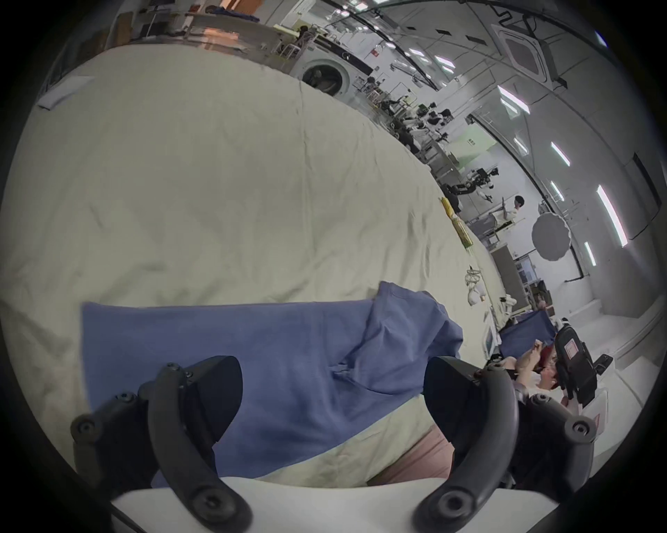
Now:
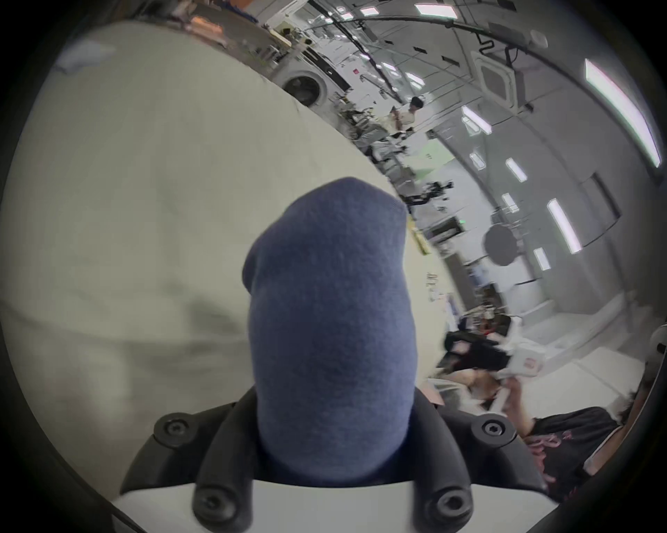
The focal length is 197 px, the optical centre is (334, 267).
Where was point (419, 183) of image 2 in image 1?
[463, 171]
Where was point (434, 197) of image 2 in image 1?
[479, 186]
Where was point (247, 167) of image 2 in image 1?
[191, 147]
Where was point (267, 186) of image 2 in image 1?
[210, 162]
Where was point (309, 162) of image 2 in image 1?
[293, 134]
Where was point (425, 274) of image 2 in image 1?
[468, 269]
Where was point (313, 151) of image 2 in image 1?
[305, 124]
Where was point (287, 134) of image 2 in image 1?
[270, 109]
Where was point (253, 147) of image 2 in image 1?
[209, 126]
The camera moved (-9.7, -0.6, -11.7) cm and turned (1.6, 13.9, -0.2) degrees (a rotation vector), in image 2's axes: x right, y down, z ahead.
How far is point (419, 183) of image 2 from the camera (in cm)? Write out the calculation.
Match in image 1: (463, 171)
Lens distortion: too large to triangulate
Depth by eye ≈ 492.9 cm
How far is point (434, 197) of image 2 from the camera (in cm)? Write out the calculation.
Match in image 1: (479, 186)
Lens distortion: too large to triangulate
Depth by eye ≈ 452.0 cm
